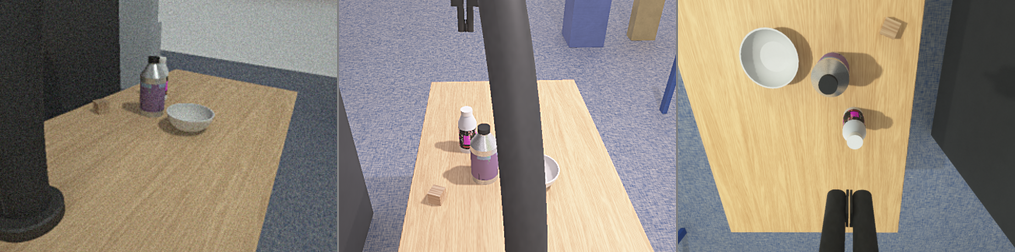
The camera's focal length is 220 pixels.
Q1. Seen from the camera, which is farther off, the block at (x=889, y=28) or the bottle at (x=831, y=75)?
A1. The block is further.

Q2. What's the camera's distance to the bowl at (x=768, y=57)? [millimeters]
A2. The depth is 469 millimeters.

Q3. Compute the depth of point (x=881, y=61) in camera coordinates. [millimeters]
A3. The depth is 475 millimeters.

